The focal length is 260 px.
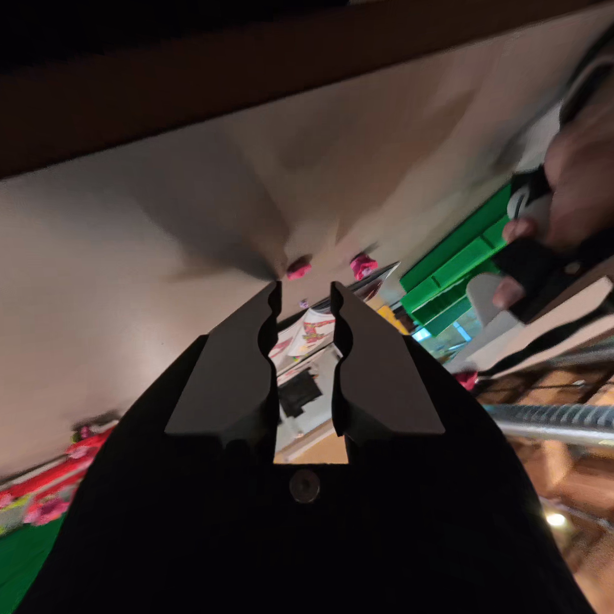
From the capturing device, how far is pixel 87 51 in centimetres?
5.3

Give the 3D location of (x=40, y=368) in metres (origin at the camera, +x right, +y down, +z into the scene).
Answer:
(-0.103, 0.024, 0.100)

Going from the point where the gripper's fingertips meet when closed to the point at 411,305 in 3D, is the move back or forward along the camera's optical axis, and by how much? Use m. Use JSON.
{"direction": "forward", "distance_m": 0.226}

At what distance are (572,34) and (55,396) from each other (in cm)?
28.2

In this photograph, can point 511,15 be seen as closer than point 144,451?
No

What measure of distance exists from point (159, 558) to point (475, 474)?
6.2 centimetres

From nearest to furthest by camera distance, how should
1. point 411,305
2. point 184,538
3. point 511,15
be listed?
point 184,538, point 511,15, point 411,305

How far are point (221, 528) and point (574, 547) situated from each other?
4193 mm

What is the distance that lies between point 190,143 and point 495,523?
0.331 feet

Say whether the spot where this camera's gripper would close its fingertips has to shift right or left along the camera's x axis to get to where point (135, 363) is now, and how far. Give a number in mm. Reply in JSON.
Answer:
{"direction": "left", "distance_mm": 94}

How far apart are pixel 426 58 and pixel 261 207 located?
0.067 metres

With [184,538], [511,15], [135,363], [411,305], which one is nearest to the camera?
[184,538]

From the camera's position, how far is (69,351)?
101 mm

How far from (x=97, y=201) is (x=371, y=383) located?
0.085 meters

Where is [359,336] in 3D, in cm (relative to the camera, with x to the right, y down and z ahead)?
(1.9, 1.1, 9.4)

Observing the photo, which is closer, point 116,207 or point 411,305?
point 116,207

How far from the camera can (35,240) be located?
60mm

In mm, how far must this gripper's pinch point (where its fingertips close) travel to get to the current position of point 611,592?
3403

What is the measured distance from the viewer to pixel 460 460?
0.058 metres

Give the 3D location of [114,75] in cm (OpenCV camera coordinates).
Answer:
(-4.0, -4.8, 5.3)

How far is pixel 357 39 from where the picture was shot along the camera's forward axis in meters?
0.070

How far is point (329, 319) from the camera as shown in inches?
10.33

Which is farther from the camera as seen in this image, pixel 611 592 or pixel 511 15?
pixel 611 592

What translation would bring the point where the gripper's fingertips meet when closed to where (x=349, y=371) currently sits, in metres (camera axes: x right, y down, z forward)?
(0.014, 0.034, -0.073)

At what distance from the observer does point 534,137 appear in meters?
0.192

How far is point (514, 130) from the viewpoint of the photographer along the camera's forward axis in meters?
0.162

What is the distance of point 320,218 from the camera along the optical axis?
12.3cm
